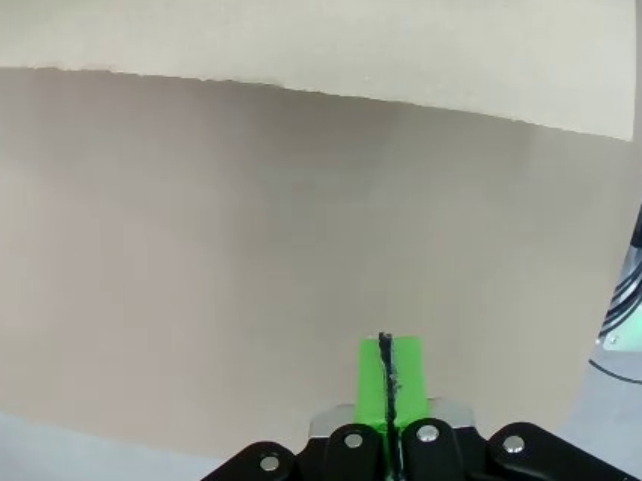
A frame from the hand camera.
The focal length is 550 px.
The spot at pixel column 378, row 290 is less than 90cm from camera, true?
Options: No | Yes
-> Yes
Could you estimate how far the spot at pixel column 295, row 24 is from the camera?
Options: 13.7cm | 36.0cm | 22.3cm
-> 22.3cm
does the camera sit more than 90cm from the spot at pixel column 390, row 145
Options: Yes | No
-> No
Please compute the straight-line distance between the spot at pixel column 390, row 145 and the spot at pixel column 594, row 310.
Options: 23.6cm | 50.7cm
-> 23.6cm
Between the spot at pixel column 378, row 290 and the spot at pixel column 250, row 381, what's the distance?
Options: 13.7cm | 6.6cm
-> 13.7cm
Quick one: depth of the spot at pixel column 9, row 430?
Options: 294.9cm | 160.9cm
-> 160.9cm
